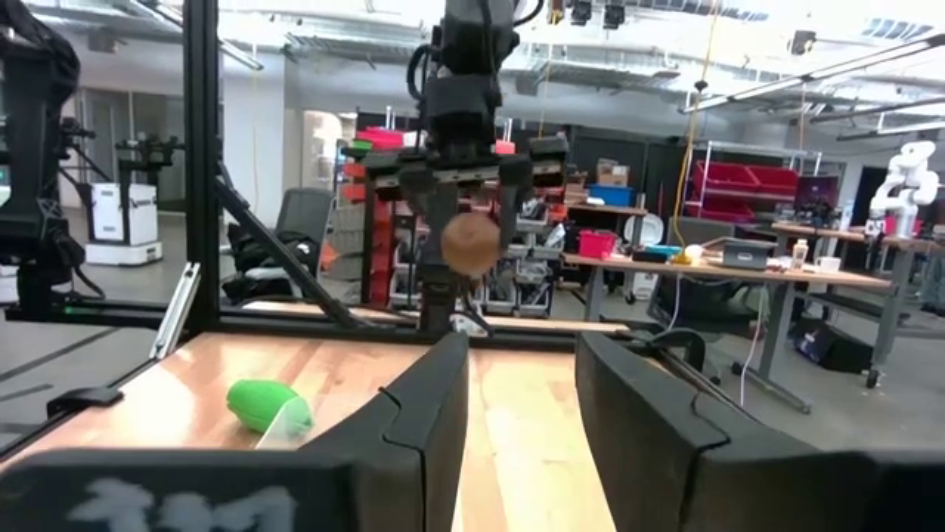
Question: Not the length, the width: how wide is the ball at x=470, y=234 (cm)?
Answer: About 4.6 centimeters.

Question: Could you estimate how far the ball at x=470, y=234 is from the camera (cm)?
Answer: About 38.9 centimeters.

